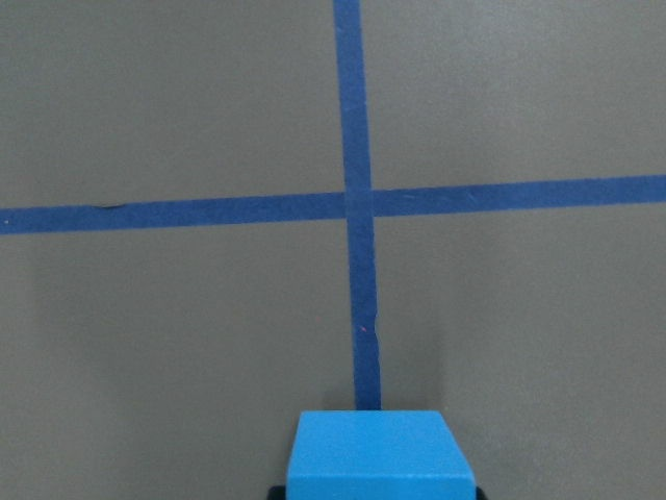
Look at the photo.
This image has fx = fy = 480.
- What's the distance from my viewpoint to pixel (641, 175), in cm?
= 18
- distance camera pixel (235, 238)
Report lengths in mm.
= 184
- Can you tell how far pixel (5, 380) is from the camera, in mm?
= 189
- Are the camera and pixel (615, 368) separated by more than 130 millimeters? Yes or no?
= Yes
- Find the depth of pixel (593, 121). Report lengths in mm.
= 178
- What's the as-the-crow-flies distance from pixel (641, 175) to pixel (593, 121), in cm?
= 3
